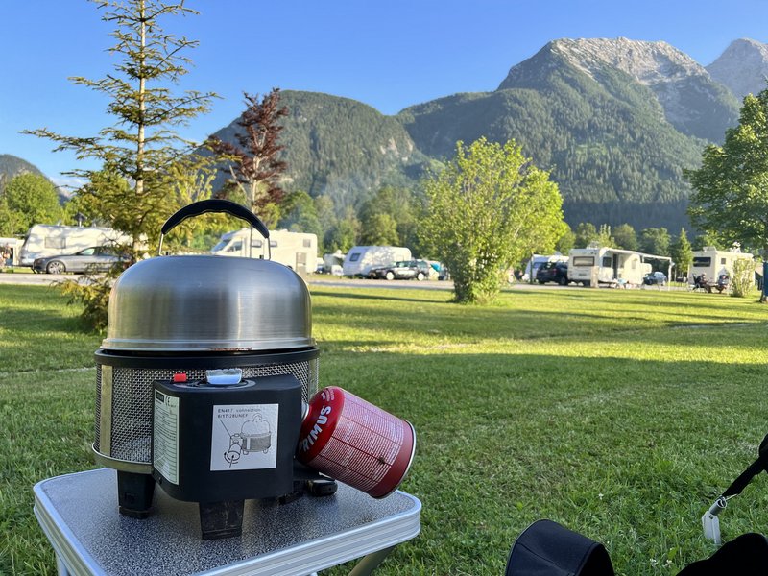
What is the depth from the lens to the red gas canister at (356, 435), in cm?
128.6
